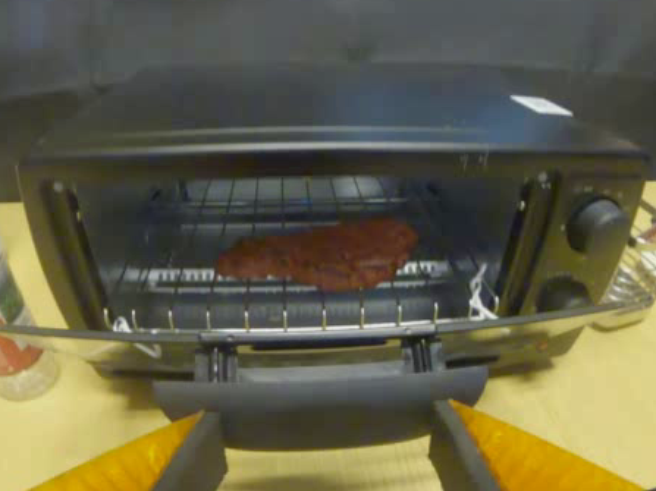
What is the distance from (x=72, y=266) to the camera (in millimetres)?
247

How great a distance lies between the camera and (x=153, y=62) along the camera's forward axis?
0.509 m

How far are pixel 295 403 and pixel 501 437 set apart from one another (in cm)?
6.7

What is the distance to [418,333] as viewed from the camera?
168 millimetres

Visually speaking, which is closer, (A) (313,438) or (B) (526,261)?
(A) (313,438)

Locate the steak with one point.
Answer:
(317, 252)

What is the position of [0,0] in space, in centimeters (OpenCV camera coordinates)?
(-42.6, -35.2, 41.7)

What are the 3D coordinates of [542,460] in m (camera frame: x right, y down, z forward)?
(0.058, 0.068, 0.106)

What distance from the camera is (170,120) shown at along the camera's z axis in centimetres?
25.0

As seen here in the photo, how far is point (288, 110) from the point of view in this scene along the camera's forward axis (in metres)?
0.265

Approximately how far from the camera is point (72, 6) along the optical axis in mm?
448

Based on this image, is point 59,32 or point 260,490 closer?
point 260,490

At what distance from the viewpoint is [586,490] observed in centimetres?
8.6

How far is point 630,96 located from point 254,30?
593 mm

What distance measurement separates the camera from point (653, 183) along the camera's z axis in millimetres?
693

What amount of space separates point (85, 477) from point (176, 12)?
1.827 ft

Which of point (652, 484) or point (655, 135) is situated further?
point (655, 135)

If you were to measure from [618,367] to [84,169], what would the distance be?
41.1 centimetres
